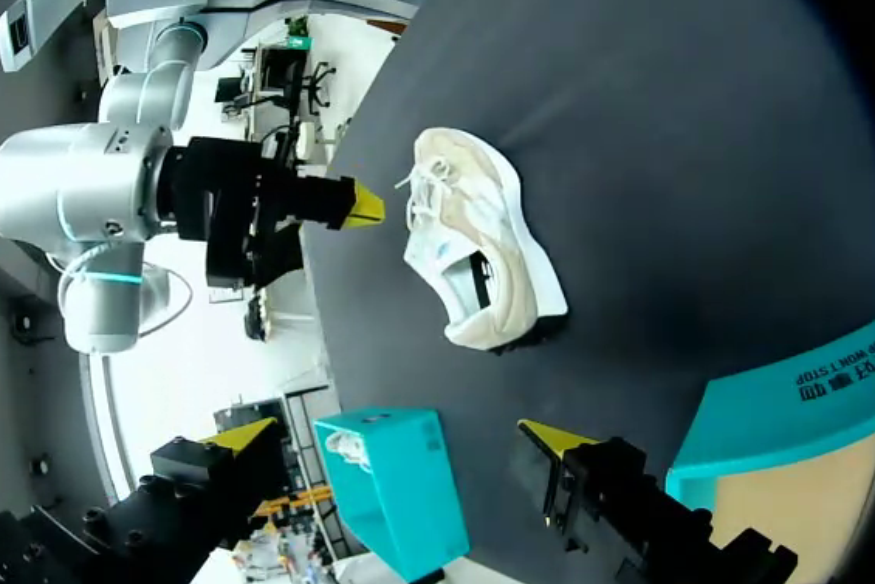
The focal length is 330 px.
Is the shoe at pixel (488, 256)'s width bigger than 90mm? True or false?
=> True.
What's the distance to the shoe at pixel (488, 256) from the camera position?
=> Approximately 288mm.
